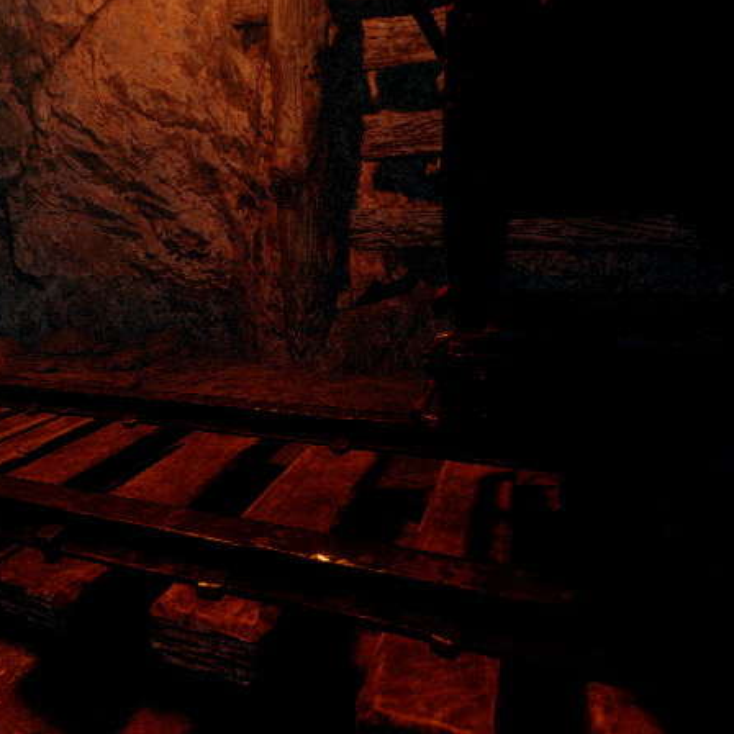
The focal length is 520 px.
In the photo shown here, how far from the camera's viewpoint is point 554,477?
1.90 metres

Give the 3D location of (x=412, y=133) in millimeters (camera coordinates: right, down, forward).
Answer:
(250, -1354, 3115)

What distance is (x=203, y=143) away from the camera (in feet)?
12.7

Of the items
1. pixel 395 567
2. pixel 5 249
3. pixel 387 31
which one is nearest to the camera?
pixel 395 567

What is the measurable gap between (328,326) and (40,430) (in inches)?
71.9

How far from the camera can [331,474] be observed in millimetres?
1475

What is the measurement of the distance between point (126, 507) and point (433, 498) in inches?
29.1

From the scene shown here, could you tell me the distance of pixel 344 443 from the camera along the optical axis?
1.61 meters

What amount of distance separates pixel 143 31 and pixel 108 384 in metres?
2.56

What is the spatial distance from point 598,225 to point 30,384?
2893 millimetres

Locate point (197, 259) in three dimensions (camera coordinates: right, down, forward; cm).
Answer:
(-139, -87, 420)

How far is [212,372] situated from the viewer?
326cm

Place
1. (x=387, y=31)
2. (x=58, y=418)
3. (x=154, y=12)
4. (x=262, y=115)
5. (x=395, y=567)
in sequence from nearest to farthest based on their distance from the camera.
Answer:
(x=395, y=567)
(x=58, y=418)
(x=387, y=31)
(x=262, y=115)
(x=154, y=12)

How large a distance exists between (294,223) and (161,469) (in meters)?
1.96

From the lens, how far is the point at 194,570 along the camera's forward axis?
102 centimetres

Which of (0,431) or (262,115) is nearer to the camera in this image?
(0,431)

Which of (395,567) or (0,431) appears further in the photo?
(0,431)

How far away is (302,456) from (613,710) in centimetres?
102

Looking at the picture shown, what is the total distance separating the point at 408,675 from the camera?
810mm

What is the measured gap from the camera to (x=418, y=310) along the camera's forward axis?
3443mm

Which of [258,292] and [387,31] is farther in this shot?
[258,292]

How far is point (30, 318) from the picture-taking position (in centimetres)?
443

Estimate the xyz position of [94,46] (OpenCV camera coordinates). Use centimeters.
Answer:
(-199, -232, 373)
